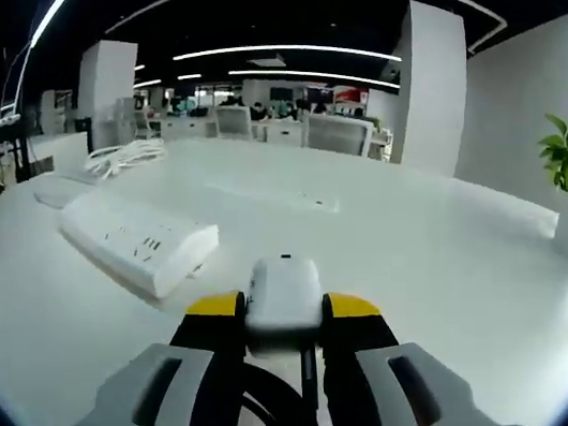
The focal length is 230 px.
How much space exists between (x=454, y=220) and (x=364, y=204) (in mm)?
200

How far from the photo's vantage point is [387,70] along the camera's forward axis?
385.0 centimetres

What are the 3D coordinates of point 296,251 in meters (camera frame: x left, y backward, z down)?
(-0.012, -0.228, 0.039)

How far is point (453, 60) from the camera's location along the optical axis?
5.138 feet

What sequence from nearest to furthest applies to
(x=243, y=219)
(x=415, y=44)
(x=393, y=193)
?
(x=243, y=219)
(x=393, y=193)
(x=415, y=44)

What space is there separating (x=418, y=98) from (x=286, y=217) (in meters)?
2.45

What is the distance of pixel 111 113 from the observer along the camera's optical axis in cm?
304.5

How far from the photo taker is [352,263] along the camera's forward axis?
0.723 feet

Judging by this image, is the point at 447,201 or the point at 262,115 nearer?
the point at 447,201

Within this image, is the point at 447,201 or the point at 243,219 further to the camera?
the point at 447,201

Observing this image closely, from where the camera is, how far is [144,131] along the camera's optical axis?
2716mm

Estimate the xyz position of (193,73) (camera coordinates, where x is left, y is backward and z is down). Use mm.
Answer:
(2110, -4201, -3177)

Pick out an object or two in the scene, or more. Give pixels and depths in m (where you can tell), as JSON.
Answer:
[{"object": "power strip", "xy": [136, 244], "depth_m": 0.157}, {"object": "coiled cable", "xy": [123, 158]}, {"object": "white charger", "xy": [284, 292], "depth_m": 0.105}]

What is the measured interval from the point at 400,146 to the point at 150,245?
2596 mm

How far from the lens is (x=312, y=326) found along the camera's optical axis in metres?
0.09

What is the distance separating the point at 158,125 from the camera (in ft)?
8.87

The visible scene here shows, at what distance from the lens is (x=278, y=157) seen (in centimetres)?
66.1

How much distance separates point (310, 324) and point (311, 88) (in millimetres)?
5457
